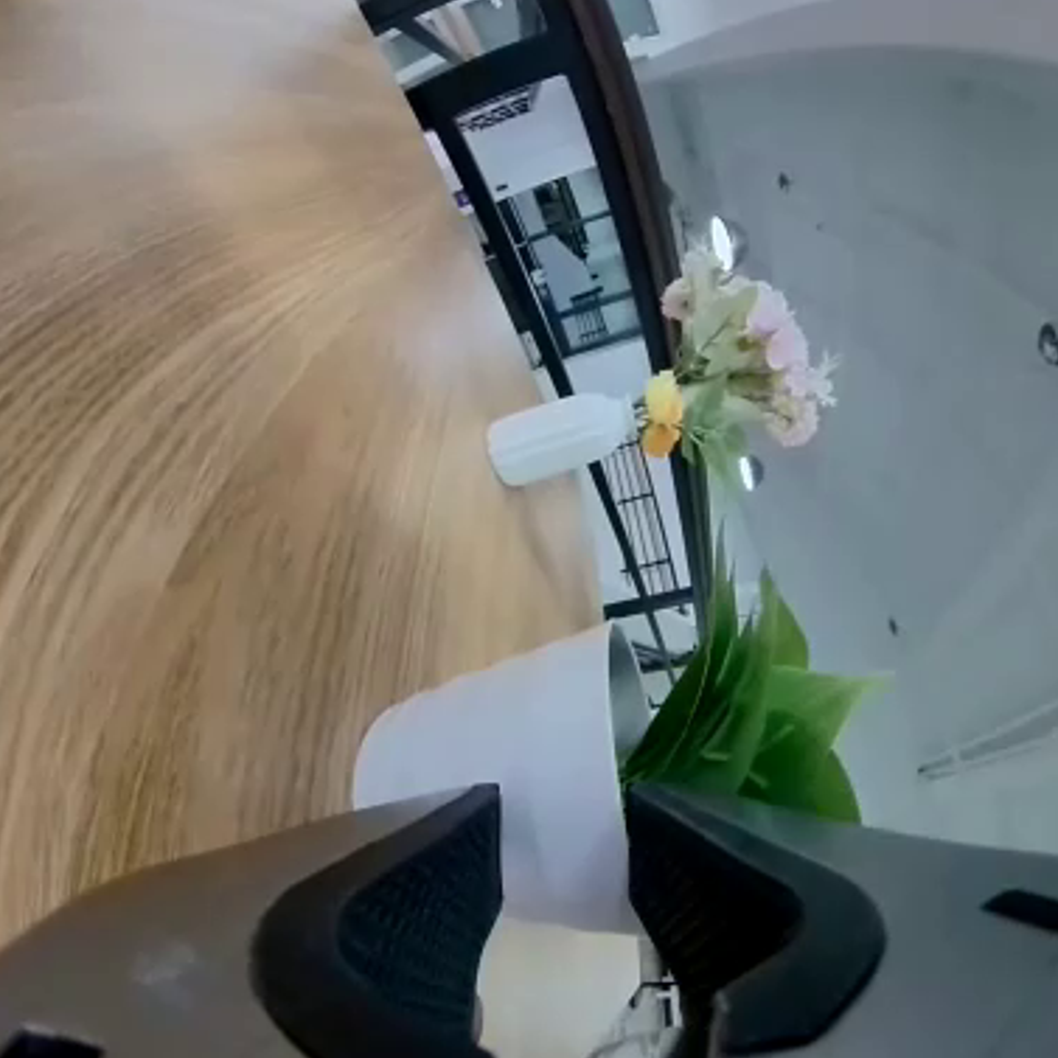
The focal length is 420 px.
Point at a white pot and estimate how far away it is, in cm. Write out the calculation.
Location: (568, 433)
Edges: (551, 401), (573, 468)
Apparent size = √((573 - 551)² + (468 - 401)²) = 71 px
True size ≈ 5.8 cm
Distance from the camera = focal length · true size / apparent size = 420 · 5.8 / 71 = 34.3 cm
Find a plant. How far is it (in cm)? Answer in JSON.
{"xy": [745, 369], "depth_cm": 31.0}
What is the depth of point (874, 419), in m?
3.429
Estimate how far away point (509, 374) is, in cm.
47.8
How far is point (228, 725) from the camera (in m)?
0.096
